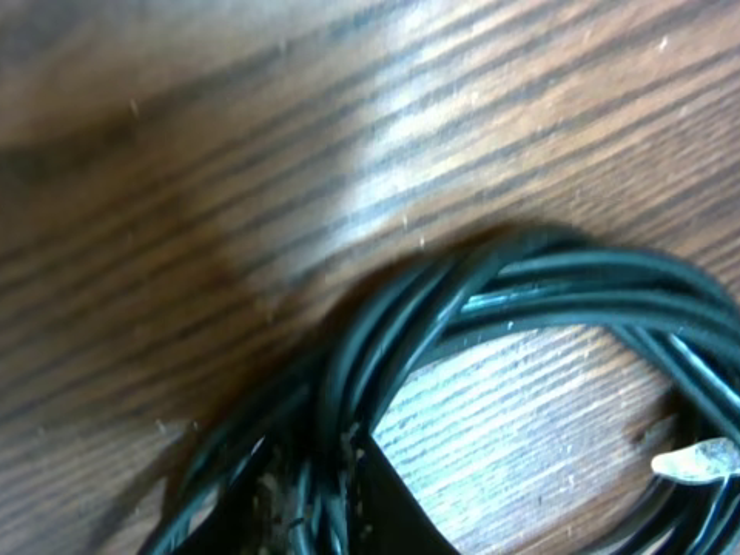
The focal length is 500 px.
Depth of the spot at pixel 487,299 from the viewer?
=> 9.9 cm.
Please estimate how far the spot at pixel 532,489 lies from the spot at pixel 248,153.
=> 10.7 cm.
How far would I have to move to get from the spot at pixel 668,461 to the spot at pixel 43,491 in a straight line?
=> 14.6 cm.
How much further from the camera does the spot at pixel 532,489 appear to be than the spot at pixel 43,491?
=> 3.8 cm.
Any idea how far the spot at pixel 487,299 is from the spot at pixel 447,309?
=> 1.0 cm.
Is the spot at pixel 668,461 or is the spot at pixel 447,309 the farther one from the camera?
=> The spot at pixel 668,461.
